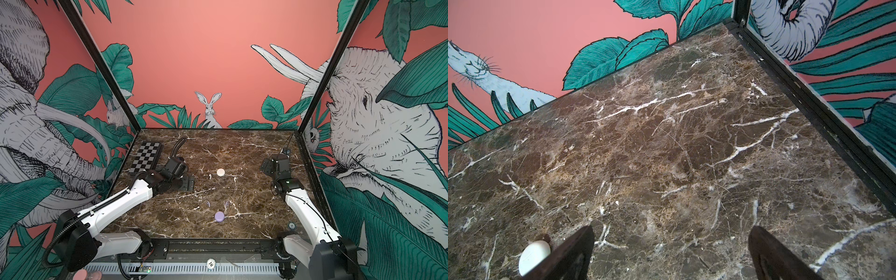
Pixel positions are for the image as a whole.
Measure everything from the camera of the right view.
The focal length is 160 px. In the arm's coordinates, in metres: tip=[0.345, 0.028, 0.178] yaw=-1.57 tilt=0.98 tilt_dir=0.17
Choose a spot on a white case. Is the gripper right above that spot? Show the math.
White case: at (533, 253)
Spot straight below the gripper: (695, 234)
Gap right in the image ≈ -0.270 m
Gap up in the image ≈ -0.026 m
Image right, in the arm's axes = (cos(yaw), sin(yaw)) = (cos(-1.57), sin(-1.57)) = (0.001, -1.000)
Image up, in the arm's axes = (-sin(yaw), cos(yaw)) = (1.000, 0.001)
Move = gap right * image right + gap up * image up = -0.270 * (0.001, -1.000) + (-0.026) * (1.000, 0.001) = (-0.026, 0.270) m
Target = tip + move = (0.345, 0.028) + (-0.026, 0.270) = (0.319, 0.298) m
Length of the move = sqrt((-0.026)^2 + 0.270^2) = 0.271 m
Lined up (within 0.02 m)? 0.271 >= 0.02, so no
